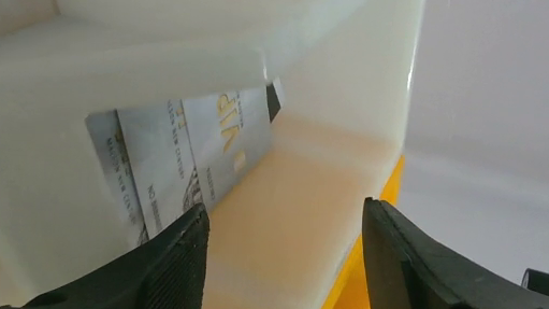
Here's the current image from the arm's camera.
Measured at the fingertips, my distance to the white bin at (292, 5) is 6.9 centimeters.
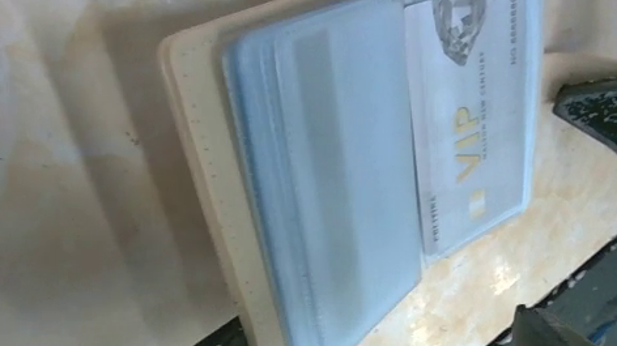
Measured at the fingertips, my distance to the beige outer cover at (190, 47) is 8.1 centimeters.
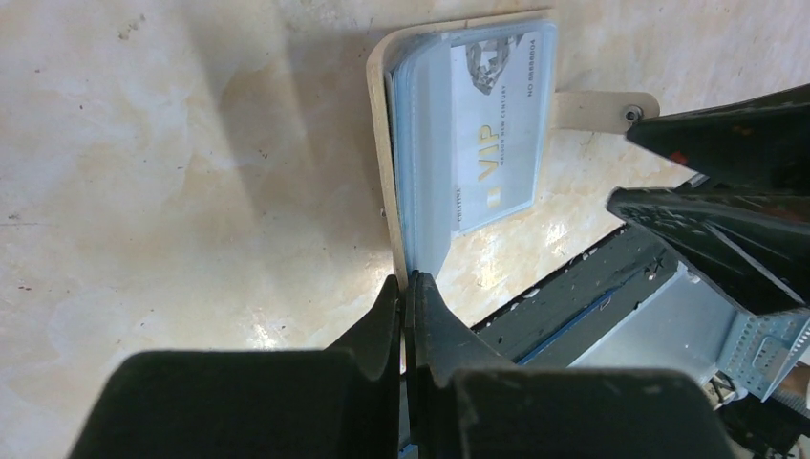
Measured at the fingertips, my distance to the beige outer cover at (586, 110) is 13.8 centimeters.
